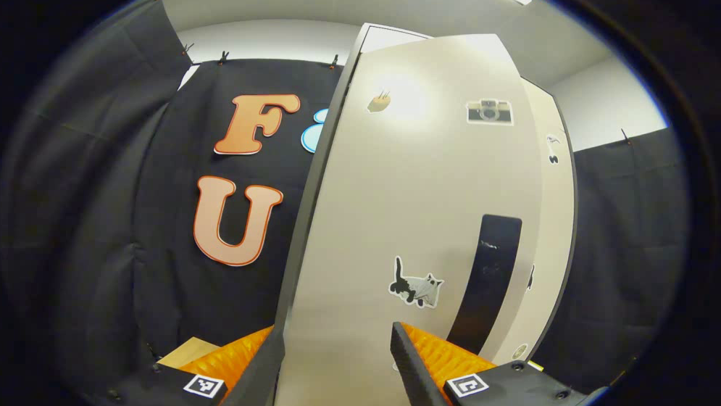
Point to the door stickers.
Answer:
(417, 284)

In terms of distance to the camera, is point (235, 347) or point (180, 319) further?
point (180, 319)

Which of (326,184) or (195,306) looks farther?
(195,306)

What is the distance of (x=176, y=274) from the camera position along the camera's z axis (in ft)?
2.075

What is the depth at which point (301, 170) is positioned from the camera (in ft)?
2.401

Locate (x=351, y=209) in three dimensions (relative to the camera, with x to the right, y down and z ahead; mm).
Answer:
(-12, 10, 291)

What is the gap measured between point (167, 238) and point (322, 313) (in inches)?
29.14

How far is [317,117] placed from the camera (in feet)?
2.552

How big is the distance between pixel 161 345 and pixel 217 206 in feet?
2.570

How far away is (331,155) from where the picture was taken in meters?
0.307

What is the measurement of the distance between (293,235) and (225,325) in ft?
2.337

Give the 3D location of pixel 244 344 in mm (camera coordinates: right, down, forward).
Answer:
(-64, 90, 95)

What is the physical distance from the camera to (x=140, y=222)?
1.718 ft

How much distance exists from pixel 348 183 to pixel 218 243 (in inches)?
23.69

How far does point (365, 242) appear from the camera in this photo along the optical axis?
0.280m

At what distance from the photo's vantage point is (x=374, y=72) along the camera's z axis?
33.6 centimetres

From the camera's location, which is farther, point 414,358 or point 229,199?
point 229,199

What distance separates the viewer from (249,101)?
0.735 meters
